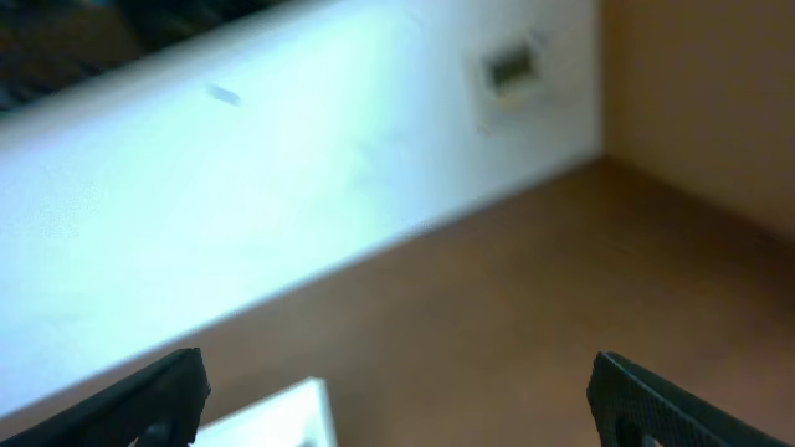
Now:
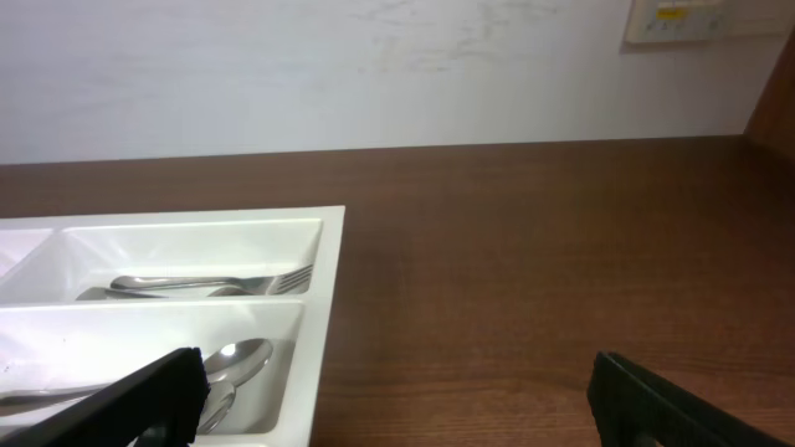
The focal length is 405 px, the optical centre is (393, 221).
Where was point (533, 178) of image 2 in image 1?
[449, 265]
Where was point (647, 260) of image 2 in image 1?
[547, 325]
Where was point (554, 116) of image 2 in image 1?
[448, 196]
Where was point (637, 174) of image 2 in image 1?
[525, 229]
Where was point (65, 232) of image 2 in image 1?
out of view
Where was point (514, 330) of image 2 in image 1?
[469, 438]
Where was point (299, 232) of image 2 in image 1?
[289, 419]
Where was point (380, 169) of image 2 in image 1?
[328, 302]
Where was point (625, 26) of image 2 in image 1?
[472, 118]
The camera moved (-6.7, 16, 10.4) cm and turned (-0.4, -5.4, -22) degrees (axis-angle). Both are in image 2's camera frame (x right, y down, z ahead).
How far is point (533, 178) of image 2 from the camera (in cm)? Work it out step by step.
Same point in image 1: (449, 265)
Lens distortion: small
Without the rotation = (449, 265) rotated by (0.4, 5.4, 22) degrees = (467, 288)
Parallax in y = 288 − 178 = 110 px
Pixels from centre = 288 − 221 = 67 px
Depth = (focal length × move down − pixels from centre × move ahead) / parallax = (405 × 16 − 67 × 10.4) / 110 = (6480 − 696.8) / 110 = 5783.2 / 110 = 52.6 cm
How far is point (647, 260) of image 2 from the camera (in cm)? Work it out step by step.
Same point in image 1: (547, 325)
Lens distortion: small
Without the rotation = (547, 325) rotated by (0.4, 5.4, 22) degrees = (539, 385)
Parallax in y = 385 − 260 = 125 px
Pixels from centre = 385 − 221 = 164 px
Depth = (focal length × move down − pixels from centre × move ahead) / parallax = (405 × 16 − 164 × 10.4) / 125 = (6480 − 1705.6) / 125 = 4774.4 / 125 = 38.2 cm
